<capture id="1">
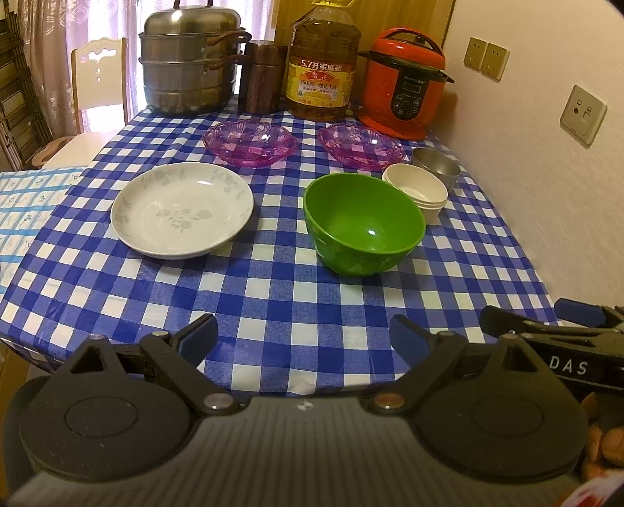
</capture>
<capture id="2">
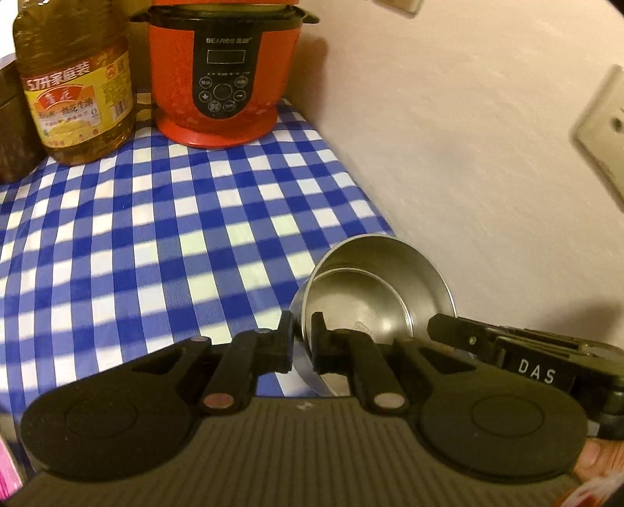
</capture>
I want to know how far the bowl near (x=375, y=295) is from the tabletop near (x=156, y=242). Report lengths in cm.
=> 23.8 centimetres
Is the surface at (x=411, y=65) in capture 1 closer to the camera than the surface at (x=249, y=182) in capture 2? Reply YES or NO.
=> NO
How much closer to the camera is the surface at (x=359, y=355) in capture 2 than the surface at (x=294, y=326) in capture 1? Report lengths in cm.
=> 21.3 centimetres
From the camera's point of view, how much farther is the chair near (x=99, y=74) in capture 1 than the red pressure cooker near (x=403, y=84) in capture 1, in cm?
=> 47.3 centimetres
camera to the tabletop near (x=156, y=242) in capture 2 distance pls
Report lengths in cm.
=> 29.6 centimetres
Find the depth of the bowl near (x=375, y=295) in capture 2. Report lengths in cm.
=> 21.3 centimetres
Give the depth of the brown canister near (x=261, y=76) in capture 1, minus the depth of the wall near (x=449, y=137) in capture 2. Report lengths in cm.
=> 37.3 centimetres
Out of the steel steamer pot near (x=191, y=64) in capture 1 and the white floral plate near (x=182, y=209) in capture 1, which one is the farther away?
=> the steel steamer pot
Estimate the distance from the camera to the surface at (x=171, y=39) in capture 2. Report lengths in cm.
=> 24.9 centimetres
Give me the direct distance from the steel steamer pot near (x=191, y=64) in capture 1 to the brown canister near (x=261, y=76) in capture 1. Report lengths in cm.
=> 18.3 centimetres
